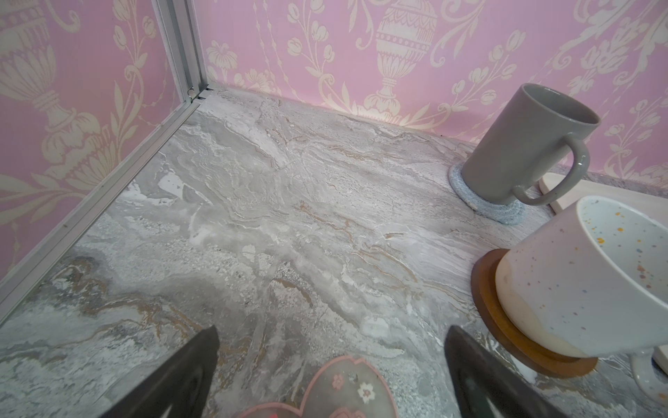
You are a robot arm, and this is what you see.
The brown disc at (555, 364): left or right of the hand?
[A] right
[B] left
A
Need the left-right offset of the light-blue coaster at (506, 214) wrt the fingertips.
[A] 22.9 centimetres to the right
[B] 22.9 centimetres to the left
A
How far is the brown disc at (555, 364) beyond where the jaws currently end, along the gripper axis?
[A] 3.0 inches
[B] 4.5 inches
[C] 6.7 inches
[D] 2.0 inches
D
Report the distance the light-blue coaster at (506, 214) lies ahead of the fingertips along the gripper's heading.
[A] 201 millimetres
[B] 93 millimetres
A
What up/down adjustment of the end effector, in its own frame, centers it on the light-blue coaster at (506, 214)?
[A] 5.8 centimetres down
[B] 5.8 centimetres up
A
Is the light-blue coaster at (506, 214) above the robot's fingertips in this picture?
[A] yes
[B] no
A
